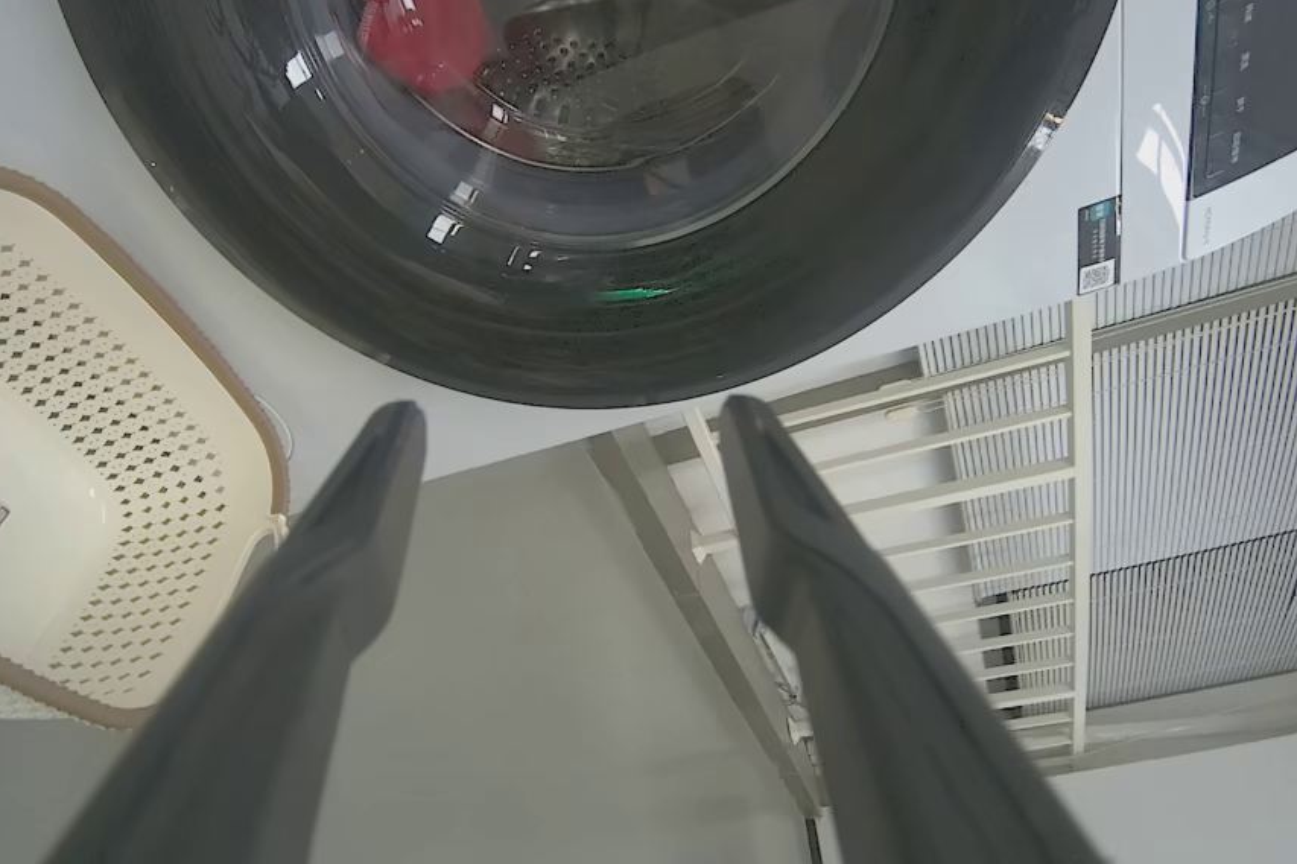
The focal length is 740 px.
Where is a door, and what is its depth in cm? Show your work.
Pixel: (966, 151)
Opposite edges: (98, 88), (1078, 88)
Apparent span = 1078 - 98 = 980 px
Real span ≈ 48.3 cm
Distance = focal length * real span / apparent span = 740 * 48.3 / 980 = 36.5 cm
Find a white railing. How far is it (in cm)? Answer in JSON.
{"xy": [1080, 520], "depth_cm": 193.1}
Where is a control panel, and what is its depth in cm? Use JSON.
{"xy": [1262, 28], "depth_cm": 37.6}
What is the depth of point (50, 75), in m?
0.414
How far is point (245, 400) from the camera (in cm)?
53.9
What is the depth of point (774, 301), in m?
0.436
